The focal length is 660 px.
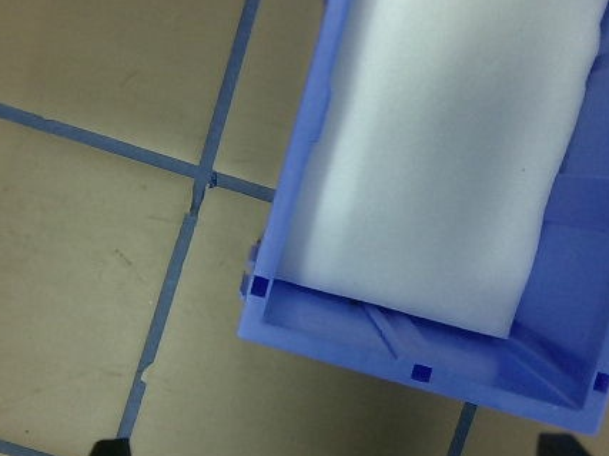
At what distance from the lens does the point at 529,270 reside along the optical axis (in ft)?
1.478

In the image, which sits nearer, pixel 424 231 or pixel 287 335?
pixel 287 335

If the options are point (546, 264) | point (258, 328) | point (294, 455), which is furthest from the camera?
point (294, 455)

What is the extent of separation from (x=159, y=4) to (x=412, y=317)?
0.922 feet

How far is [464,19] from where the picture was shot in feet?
1.428

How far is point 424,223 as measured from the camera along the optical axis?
44.3cm

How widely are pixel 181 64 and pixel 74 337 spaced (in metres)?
0.210

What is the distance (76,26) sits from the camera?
1.493 ft

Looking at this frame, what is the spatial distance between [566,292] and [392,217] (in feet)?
0.378

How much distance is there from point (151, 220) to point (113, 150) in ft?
0.186

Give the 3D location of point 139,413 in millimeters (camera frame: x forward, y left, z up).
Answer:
(480, 121, -136)

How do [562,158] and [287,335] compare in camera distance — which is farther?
[562,158]

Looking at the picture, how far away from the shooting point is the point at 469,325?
450mm

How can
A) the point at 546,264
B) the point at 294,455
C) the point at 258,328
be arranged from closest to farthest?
the point at 258,328 < the point at 546,264 < the point at 294,455

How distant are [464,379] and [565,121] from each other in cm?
20.0

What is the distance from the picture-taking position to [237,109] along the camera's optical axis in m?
0.466

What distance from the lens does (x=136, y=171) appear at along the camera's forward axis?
46.5cm

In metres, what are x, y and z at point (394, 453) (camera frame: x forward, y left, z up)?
(0.492, -0.066, -0.166)

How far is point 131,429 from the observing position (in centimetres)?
48.0

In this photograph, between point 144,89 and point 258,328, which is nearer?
point 258,328

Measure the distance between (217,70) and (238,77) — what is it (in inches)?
0.63

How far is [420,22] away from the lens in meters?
0.434

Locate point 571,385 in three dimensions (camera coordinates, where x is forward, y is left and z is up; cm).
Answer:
(37.0, -14.6, -8.7)
